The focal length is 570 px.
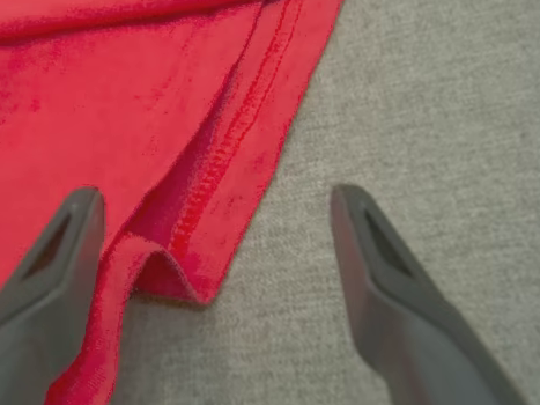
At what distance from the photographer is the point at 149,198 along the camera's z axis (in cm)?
14.9

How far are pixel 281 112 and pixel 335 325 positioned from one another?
0.198 feet

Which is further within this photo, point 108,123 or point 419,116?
point 108,123

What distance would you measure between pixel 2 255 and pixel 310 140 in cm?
8.9

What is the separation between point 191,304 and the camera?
13.5cm

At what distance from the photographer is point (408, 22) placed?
0.550ft

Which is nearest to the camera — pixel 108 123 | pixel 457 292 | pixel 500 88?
pixel 457 292

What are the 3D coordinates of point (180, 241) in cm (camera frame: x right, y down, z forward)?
(-2.2, 1.0, 14.2)

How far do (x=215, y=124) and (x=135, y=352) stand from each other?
6.5 centimetres

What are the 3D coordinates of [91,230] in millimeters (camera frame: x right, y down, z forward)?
(-31, 5, 98)

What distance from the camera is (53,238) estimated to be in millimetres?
93

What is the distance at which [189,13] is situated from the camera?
0.185 meters

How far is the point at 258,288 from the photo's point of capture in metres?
0.134

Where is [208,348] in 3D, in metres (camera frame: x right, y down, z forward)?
(-0.014, 0.033, 0.129)

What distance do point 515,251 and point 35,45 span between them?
162 mm

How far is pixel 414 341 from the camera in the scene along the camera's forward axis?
7.9 centimetres

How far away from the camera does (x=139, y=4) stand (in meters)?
0.181

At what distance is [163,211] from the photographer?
148 mm

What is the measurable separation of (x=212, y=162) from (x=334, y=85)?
4.1 cm

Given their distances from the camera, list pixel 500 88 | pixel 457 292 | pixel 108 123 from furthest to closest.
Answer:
pixel 108 123 → pixel 500 88 → pixel 457 292

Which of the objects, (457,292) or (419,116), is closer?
(457,292)
